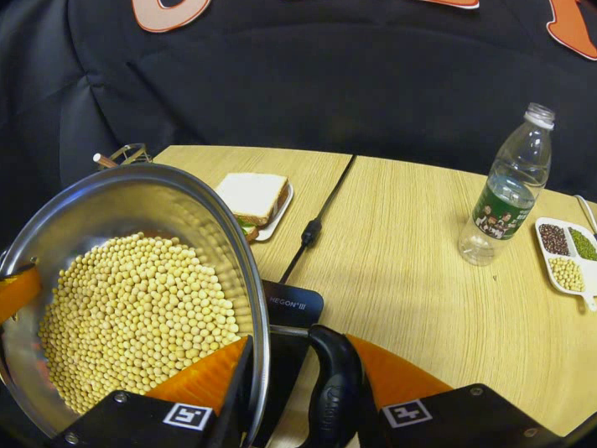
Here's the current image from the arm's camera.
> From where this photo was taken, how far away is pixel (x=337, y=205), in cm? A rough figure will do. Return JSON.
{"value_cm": 42}
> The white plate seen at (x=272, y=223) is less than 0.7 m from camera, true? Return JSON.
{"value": true}
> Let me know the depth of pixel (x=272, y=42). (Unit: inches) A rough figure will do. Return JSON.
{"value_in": 16}
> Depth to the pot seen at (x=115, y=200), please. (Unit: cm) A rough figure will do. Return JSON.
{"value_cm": 20}
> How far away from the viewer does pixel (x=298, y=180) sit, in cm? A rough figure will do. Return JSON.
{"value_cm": 47}
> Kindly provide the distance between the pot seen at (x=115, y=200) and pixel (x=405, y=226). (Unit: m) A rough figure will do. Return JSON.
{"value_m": 0.36}
